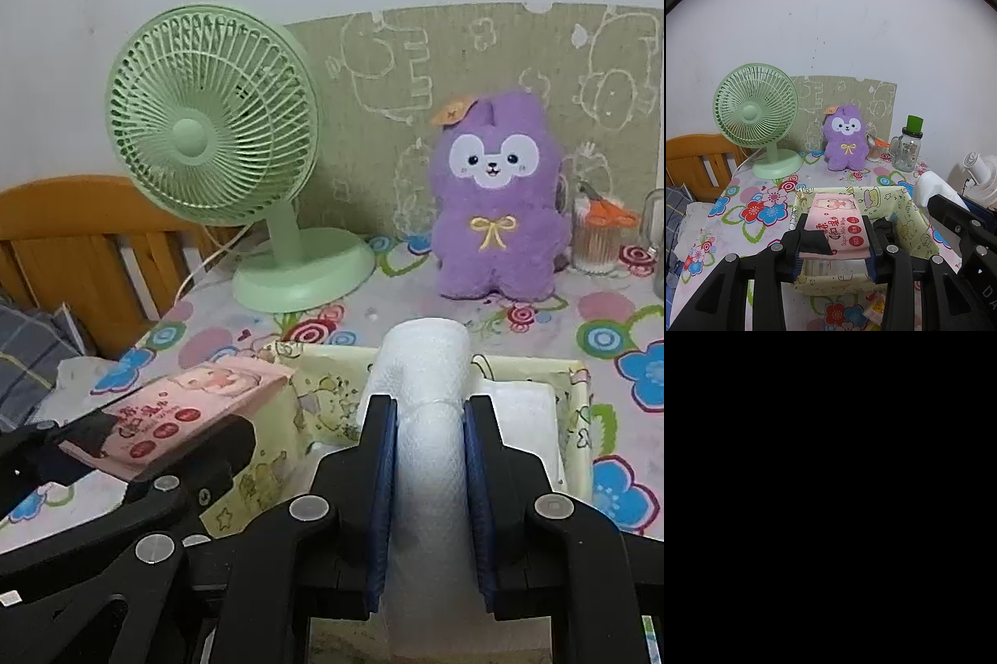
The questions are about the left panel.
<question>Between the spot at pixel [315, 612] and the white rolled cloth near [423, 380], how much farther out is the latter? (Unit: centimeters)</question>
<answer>4.9</answer>
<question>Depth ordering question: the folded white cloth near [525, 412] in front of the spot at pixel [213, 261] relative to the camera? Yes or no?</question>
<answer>Yes</answer>
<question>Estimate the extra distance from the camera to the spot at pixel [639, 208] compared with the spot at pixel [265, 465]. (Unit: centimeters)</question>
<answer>18.7</answer>
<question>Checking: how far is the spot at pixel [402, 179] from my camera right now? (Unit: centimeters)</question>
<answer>60.2</answer>
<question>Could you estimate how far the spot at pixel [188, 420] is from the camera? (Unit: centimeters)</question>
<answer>15.6</answer>
